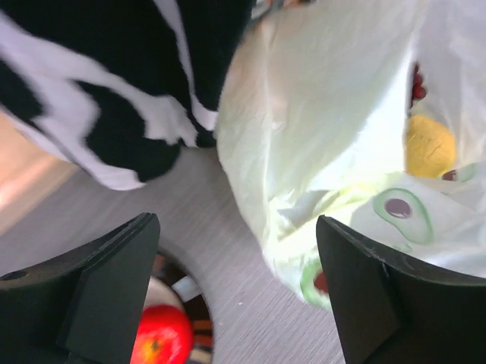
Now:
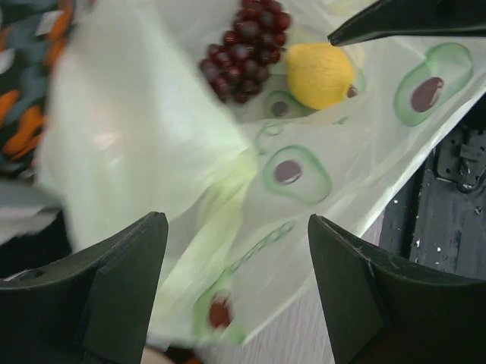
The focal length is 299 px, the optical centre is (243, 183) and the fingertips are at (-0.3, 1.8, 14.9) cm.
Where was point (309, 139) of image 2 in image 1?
[421, 193]
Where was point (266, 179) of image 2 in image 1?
[377, 204]
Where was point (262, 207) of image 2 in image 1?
[369, 224]
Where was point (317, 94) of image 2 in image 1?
[419, 163]
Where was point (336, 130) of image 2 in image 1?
[444, 198]
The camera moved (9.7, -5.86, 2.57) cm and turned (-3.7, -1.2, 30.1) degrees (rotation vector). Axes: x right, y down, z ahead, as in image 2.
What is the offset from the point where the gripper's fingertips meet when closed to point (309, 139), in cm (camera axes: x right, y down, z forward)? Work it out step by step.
Match in image 1: (421, 193)
Lens distortion: small
Corrected for the turn = (421, 193) rotated by (3.7, 1.2, -30.1) degrees = (407, 80)
Disparity in x = 407 − 309 = 98 px
Pixels from centre = 407 − 243 = 164 px
Depth = (focal length × move right − pixels from centre × move ahead) / disparity = (299 × 9.7 − 164 × 2.57) / 98 = (2900.3 − 421.48) / 98 = 2478.82 / 98 = 25.3 cm
Right of the camera = (x − centre x) × depth / focal length = (309 − 243) × 25.3 / 299 = 5.6 cm
Down from the camera = (y − centre y) × depth / focal length = (139 − 183) × 25.3 / 299 = -3.7 cm
From the fingertips = (right, down, depth) − fingertips = (5.6, -3.7, 25.3) − (-0.3, 1.8, 14.9) = (5.9, -5.5, 10.4) cm
If I closed now, would that point be between the fingertips? no
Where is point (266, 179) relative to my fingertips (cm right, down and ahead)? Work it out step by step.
Match in image 1: (377, 204)
Lens distortion: small
Corrected for the turn = (377, 204) rotated by (3.7, 1.2, -30.1) degrees = (372, 113)
Disparity in x = 372 − 266 = 106 px
Pixels from centre = 372 − 243 = 129 px
Depth = (focal length × move right − pixels from centre × move ahead) / disparity = (299 × 9.7 − 129 × 2.57) / 106 = (2900.3 − 331.53) / 106 = 2568.77 / 106 = 24.2 cm
Right of the camera = (x − centre x) × depth / focal length = (266 − 243) × 24.2 / 299 = 1.9 cm
Down from the camera = (y − centre y) × depth / focal length = (179 − 183) × 24.2 / 299 = -0.3 cm
From the fingertips = (right, down, depth) − fingertips = (1.9, -0.3, 24.2) − (-0.3, 1.8, 14.9) = (2.2, -2.1, 9.3) cm
If I closed now, would that point be between the fingertips? no
